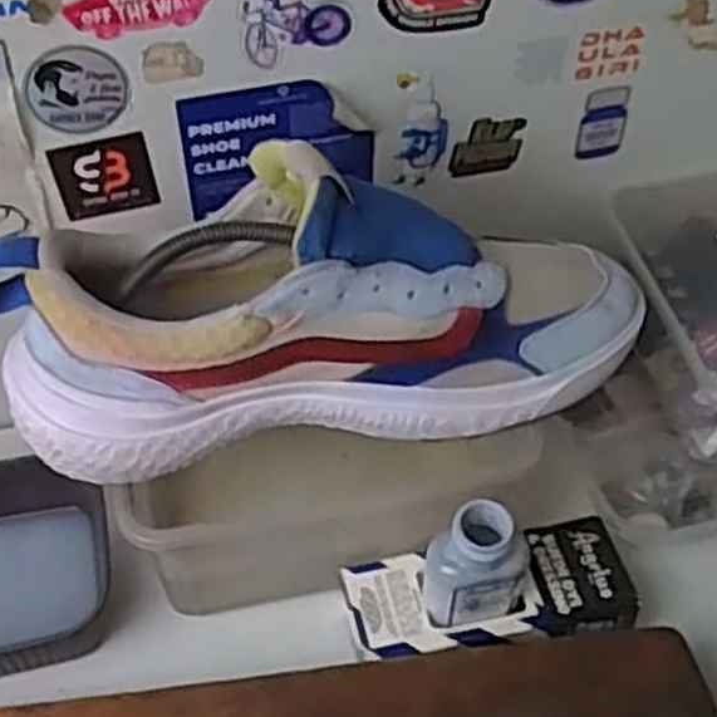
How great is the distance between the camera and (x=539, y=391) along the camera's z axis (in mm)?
477

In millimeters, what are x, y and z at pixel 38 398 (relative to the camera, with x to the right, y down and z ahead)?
(-144, 18, 441)

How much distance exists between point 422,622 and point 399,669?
0.03 metres

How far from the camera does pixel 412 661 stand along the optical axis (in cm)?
49.0

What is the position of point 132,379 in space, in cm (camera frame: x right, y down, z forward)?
(-10.0, 0.9, 43.5)

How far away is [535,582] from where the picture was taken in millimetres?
520

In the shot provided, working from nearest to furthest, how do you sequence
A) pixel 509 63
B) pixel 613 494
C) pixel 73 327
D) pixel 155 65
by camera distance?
pixel 73 327
pixel 155 65
pixel 509 63
pixel 613 494

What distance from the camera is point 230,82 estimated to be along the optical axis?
47.6 centimetres

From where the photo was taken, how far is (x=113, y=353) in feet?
1.37

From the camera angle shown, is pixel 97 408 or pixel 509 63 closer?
pixel 97 408

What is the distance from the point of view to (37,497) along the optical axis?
22.15 inches

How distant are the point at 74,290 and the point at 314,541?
196 mm

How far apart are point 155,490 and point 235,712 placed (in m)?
0.14

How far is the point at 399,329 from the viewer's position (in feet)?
1.45

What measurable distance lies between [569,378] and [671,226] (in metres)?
0.18

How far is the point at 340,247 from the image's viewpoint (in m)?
0.40

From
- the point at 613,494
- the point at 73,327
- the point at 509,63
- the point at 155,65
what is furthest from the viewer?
the point at 613,494

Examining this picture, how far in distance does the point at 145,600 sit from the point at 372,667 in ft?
0.44

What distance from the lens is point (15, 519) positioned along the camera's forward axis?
1.870 feet

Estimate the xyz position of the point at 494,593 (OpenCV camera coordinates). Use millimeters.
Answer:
(67, 116, 508)

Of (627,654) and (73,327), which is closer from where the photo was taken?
(73,327)

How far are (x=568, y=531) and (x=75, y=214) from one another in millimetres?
307

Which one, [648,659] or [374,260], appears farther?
[648,659]
